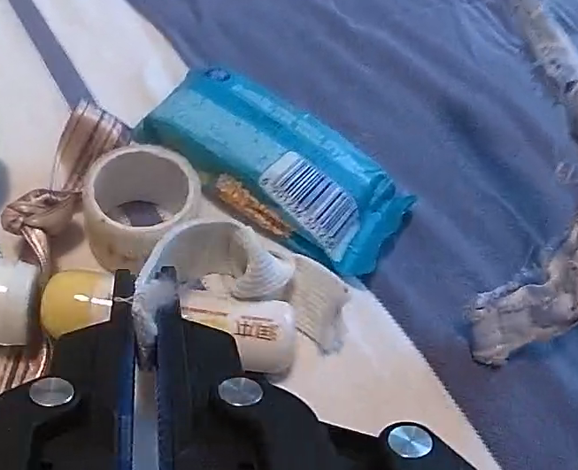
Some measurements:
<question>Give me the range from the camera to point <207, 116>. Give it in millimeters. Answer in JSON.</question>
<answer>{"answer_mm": 171}</answer>
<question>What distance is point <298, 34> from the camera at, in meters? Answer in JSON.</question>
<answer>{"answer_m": 0.242}</answer>
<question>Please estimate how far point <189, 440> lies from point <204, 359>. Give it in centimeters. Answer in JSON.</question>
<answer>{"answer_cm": 2.0}</answer>
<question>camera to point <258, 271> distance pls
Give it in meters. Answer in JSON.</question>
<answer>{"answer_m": 0.138}</answer>
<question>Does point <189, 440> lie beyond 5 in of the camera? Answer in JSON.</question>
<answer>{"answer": false}</answer>
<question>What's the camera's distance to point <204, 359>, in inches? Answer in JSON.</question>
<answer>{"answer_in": 3.7}</answer>
